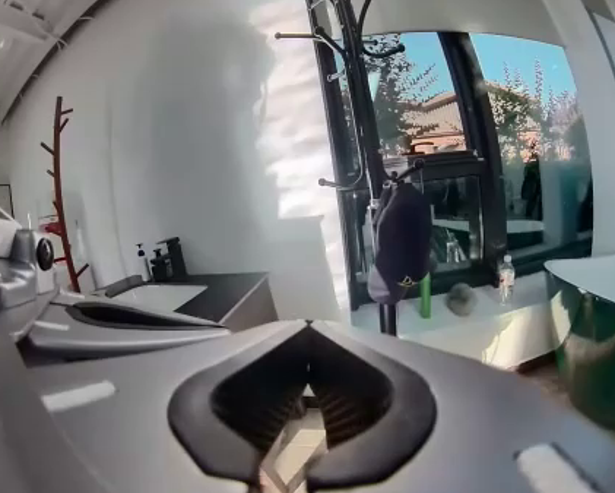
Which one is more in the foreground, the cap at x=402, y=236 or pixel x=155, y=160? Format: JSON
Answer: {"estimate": "cap at x=402, y=236"}
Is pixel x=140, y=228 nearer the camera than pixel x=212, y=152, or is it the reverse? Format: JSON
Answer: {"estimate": "pixel x=212, y=152"}
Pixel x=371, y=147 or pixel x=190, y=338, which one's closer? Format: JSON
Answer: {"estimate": "pixel x=190, y=338"}
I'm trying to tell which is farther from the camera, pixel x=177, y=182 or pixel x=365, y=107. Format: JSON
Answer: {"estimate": "pixel x=177, y=182"}
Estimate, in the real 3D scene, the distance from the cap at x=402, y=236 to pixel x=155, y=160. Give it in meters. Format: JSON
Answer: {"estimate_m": 1.020}
